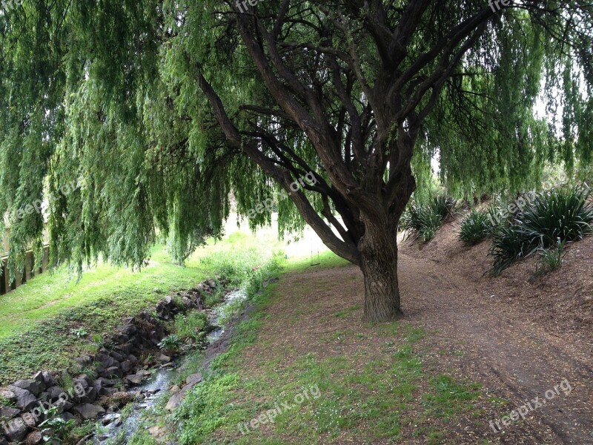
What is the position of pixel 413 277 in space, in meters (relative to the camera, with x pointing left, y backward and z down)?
(-2.77, -9.96, 1.31)

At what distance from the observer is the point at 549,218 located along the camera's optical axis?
27.2 feet

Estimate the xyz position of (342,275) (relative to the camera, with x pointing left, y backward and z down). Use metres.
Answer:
(-1.25, -11.53, 1.45)

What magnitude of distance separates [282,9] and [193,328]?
7.92 meters

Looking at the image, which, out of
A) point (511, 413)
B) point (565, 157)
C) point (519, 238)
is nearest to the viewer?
point (511, 413)

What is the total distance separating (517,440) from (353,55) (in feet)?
14.7

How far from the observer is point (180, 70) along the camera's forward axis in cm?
516

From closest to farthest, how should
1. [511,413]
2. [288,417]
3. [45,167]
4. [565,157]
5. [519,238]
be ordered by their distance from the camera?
[511,413] < [288,417] < [45,167] < [565,157] < [519,238]

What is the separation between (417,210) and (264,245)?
8585 mm

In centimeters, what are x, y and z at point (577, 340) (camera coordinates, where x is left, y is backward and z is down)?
(-362, -542, 152)

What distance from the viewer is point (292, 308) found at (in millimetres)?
8945

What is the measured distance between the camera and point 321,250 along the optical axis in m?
18.2

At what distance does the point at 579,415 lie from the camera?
3705mm

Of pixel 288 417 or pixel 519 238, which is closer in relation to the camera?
pixel 288 417

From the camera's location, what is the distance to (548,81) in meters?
6.38

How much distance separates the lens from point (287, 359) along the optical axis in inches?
243

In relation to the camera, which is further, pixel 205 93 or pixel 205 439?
pixel 205 93

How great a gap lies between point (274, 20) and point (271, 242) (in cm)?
1525

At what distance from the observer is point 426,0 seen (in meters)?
5.46

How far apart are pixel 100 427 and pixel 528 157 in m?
8.13

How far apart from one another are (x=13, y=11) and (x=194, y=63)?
192 centimetres

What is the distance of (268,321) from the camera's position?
8.30 metres
